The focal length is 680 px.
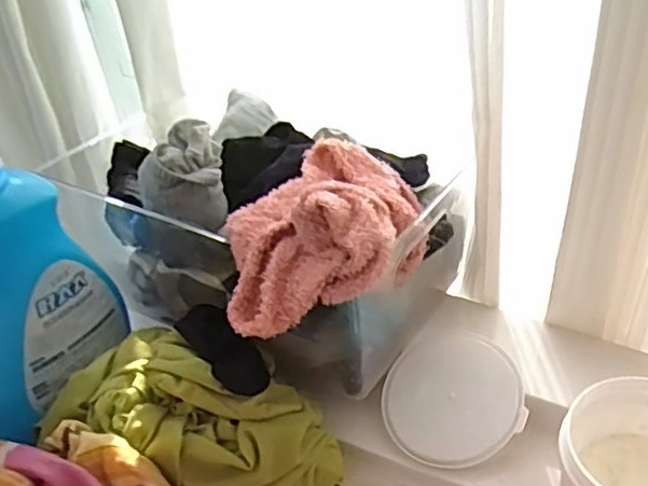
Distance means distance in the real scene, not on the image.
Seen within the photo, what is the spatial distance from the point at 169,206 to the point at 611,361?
43.0cm

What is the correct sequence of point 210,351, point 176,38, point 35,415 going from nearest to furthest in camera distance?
point 210,351 < point 35,415 < point 176,38

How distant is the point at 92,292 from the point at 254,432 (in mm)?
194

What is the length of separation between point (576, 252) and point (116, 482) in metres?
0.40

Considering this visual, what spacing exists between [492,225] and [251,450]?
0.29 metres

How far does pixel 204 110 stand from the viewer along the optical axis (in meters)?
0.81

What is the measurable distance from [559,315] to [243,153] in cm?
33.6

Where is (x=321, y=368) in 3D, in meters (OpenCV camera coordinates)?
(0.001, 0.108, 0.583)

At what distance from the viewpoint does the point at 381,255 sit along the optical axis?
476 millimetres

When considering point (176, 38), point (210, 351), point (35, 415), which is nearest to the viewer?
point (210, 351)

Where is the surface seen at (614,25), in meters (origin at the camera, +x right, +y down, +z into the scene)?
(0.185, -0.139, 0.420)

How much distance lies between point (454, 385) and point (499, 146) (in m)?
0.21

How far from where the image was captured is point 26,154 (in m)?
0.74

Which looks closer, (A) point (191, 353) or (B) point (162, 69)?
(A) point (191, 353)

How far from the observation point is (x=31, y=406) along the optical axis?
1.992 ft

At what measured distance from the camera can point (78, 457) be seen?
51.7 centimetres

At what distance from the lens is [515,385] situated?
0.57 metres

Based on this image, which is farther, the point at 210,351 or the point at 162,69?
the point at 162,69

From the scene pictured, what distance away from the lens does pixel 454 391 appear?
582mm

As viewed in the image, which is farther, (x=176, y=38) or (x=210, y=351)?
(x=176, y=38)

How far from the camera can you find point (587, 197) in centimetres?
50.9

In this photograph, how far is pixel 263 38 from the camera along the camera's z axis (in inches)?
31.90

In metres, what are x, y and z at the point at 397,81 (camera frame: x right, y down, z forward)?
(0.104, -0.212, 0.927)
